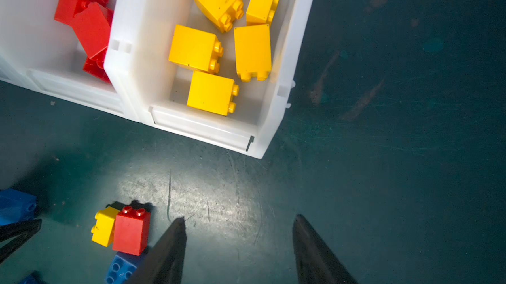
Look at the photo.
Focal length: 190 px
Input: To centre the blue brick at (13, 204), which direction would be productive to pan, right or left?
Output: left
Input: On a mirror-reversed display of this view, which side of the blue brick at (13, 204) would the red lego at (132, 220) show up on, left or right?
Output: left
